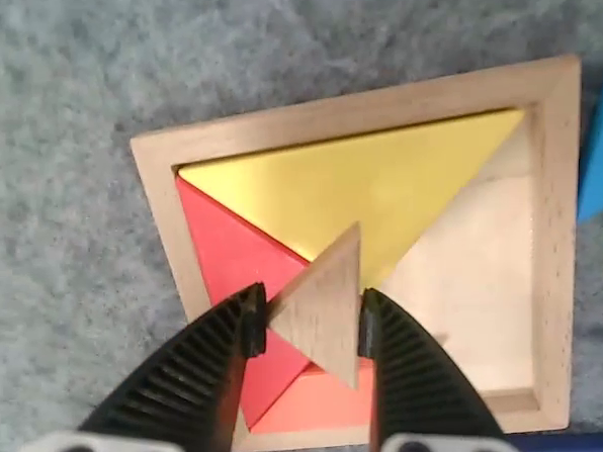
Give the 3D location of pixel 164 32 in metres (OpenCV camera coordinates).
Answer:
(-0.039, -0.055, 0.131)

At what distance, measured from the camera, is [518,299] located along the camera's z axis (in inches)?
5.86

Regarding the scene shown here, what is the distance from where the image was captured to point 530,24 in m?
0.120

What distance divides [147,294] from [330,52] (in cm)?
10.4

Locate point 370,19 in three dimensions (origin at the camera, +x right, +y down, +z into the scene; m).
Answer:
(0.018, -0.055, 0.123)

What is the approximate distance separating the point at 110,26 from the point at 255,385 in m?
0.124

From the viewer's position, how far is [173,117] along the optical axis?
5.52 inches

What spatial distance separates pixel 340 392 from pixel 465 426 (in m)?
0.087

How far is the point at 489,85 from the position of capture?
120 millimetres

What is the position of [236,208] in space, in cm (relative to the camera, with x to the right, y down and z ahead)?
(-2.0, -0.5, 13.9)

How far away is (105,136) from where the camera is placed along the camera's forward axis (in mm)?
146

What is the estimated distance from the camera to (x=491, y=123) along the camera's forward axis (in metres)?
0.120

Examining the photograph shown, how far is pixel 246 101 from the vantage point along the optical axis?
135mm

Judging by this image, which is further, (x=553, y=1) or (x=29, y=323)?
(x=29, y=323)

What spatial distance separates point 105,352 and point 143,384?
0.102m

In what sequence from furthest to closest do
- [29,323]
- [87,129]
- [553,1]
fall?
[29,323] > [87,129] > [553,1]

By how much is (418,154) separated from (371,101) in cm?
1.9

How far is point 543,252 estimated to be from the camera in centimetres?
13.9

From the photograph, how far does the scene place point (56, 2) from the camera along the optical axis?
13.0cm

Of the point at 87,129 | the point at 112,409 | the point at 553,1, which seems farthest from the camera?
the point at 87,129

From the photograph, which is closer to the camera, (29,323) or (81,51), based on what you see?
(81,51)

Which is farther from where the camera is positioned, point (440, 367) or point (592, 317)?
point (592, 317)

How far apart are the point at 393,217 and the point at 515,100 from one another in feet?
0.145
